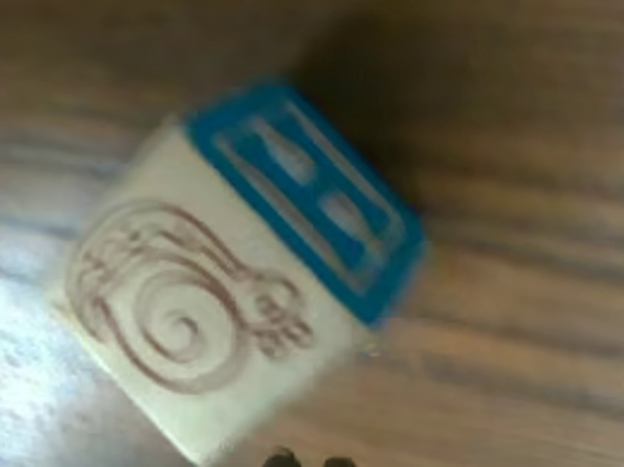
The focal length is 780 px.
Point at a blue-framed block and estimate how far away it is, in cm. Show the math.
Pixel: (261, 136)
Edges: (228, 98), (404, 287)
Apparent size = sqrt((404 - 228)**2 + (287 - 98)**2) = 258 px
Real size ~ 2.9 cm
Distance = focal length * real size / apparent size = 780 * 2.9 / 258 = 8.8 cm
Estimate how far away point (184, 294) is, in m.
0.084
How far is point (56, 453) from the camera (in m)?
0.144
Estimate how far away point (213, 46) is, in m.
0.108
